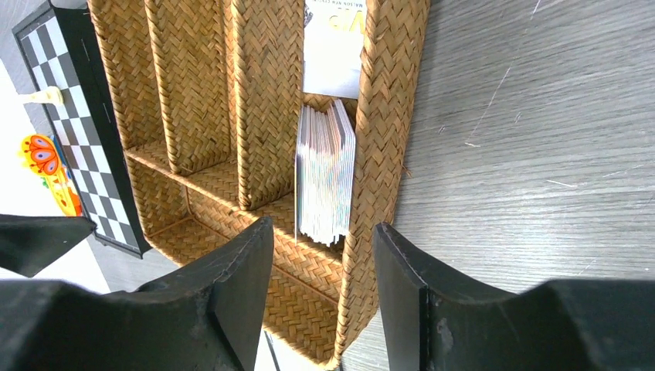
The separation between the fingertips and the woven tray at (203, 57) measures 18.8 cm.
